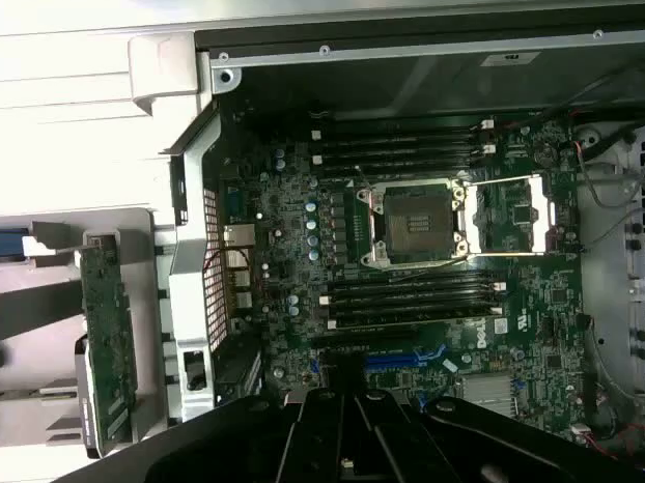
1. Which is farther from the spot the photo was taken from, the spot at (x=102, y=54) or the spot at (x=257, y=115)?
The spot at (x=102, y=54)
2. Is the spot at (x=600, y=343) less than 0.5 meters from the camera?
Yep
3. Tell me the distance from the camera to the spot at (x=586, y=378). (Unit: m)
0.360 meters
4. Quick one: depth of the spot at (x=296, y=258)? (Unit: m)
0.353 meters
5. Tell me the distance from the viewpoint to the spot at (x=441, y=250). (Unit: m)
0.354 meters
